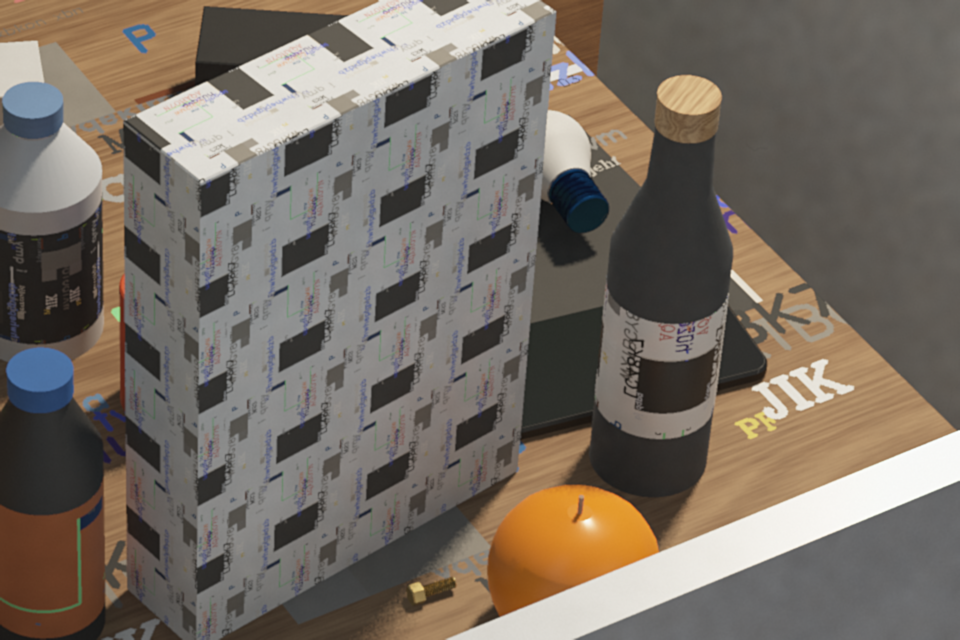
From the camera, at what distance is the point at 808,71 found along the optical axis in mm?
2358

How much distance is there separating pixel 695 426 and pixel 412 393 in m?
0.157

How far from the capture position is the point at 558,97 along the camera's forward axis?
84.33 inches

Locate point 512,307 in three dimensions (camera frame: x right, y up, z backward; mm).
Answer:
(16, 6, -1823)

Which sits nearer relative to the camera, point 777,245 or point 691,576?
point 691,576

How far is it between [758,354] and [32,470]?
1.430 feet

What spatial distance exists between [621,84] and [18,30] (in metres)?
0.543

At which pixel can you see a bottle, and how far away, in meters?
[665, 307], 1.815 meters

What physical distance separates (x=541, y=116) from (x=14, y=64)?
416 millimetres

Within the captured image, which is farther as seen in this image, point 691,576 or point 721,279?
point 721,279

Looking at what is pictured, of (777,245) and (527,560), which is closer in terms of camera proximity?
(527,560)

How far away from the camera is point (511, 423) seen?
1877mm

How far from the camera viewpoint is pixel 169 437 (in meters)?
1.728

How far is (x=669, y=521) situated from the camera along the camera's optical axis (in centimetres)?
188.4

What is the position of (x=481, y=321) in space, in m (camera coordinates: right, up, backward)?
(0.001, -0.001, -1.811)

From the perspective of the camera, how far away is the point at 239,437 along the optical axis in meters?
1.728

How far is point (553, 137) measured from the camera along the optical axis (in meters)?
2.041

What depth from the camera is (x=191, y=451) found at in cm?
171.7
